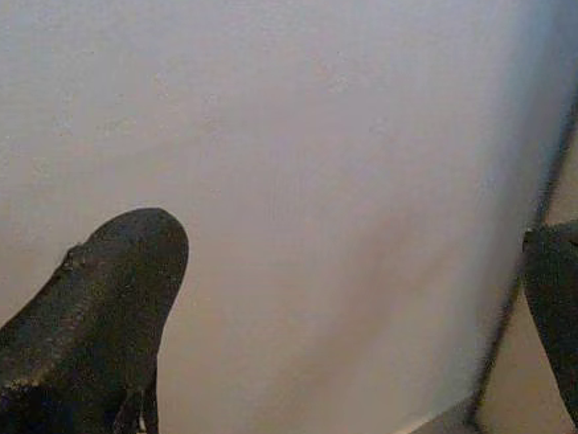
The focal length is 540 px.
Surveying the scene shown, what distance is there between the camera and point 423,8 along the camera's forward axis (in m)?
0.360

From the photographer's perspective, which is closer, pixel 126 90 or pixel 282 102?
pixel 126 90

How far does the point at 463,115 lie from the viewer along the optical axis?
44.6 centimetres

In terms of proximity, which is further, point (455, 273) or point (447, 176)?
point (455, 273)

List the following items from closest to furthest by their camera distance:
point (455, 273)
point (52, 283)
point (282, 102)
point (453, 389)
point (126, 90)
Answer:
point (52, 283), point (126, 90), point (282, 102), point (455, 273), point (453, 389)

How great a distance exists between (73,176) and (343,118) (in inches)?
7.11

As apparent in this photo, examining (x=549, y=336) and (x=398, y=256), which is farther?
(x=398, y=256)

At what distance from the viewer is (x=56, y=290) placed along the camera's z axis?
0.239 feet

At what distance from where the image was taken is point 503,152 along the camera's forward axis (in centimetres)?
50.8

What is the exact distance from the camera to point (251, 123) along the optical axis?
0.343m

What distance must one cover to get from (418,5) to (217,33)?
14.4 centimetres

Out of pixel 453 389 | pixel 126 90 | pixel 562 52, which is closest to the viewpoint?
pixel 126 90

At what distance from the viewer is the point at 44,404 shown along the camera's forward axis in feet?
0.202

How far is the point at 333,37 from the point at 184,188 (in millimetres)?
133

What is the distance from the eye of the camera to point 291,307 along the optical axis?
47.8 centimetres

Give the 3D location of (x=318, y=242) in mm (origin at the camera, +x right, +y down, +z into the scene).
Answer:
(24, 22, 445)

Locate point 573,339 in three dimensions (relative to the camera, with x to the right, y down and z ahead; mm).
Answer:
(44, 19, 83)

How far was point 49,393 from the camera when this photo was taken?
0.202 ft

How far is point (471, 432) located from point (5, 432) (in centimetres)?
95.5

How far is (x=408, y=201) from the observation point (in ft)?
1.564

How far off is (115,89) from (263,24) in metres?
0.090

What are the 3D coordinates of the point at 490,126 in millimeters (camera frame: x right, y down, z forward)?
(177, -80, 473)

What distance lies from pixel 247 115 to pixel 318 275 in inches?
7.20
